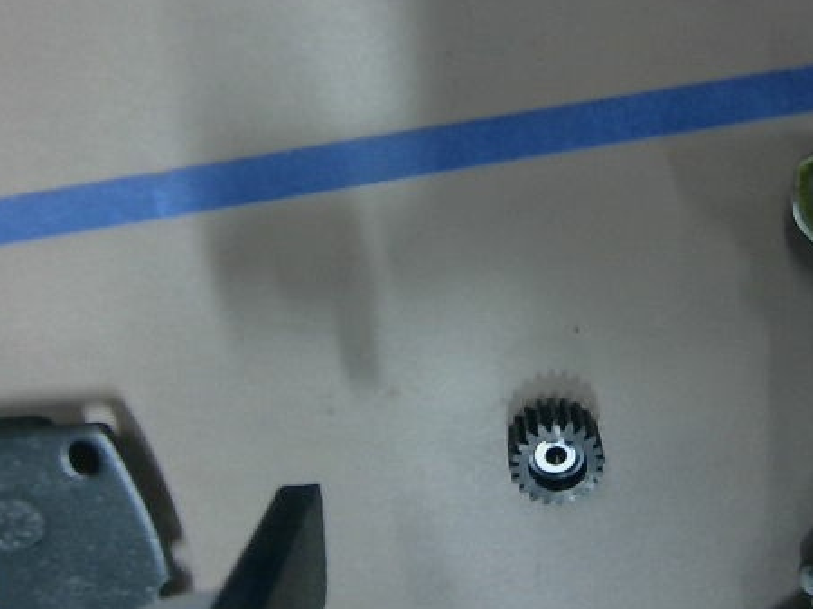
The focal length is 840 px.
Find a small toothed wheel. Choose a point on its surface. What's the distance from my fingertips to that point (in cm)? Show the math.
Where the fingertips would meet: pixel (573, 499), depth ≈ 16.0 cm
Small toothed wheel: pixel (553, 440), depth ≈ 18.8 cm
Forward = object depth − fingertip depth = 18.8 − 16.0 = 2.8 cm
Right of the fingertips ≈ -0.2 cm
Down from the fingertips ≈ -0.3 cm
Straight-line distance = √(forward² + right² + down²) = √(2.8² + (-0.2)² + (-0.3)²) = 2.8 cm
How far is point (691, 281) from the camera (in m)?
0.19
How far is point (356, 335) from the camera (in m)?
0.19
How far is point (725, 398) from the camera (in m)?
0.20
